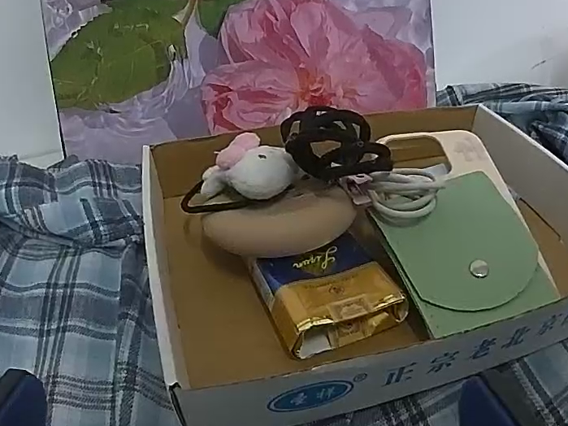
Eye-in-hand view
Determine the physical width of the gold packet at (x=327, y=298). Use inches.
about 2.2 inches
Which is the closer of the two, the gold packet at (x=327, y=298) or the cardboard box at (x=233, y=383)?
the cardboard box
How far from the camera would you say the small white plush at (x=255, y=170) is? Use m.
about 0.232 meters
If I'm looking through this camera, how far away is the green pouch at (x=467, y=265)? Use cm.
about 21.6 centimeters
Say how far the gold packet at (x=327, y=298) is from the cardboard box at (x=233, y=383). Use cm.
about 7.3 centimeters
